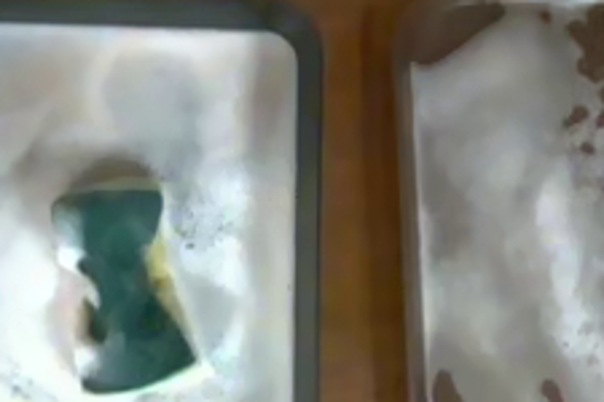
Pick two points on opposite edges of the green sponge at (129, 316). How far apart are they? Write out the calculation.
Physical size ≈ 8.9 cm
Endpoints: (107, 186), (142, 387)
Size in pixels = √((142 - 107)² + (387 - 186)²) = 204 px
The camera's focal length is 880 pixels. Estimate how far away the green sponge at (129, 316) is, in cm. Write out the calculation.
Distance = focal length × physical size / size in pixels = 880 × 8.9 / 204 = 38.4 cm
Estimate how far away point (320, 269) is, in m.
0.43
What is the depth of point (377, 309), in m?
0.43
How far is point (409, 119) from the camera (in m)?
0.44
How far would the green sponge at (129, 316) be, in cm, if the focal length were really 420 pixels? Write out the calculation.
Distance = focal length × physical size / size in pixels = 420 × 8.9 / 204 = 18.3 cm
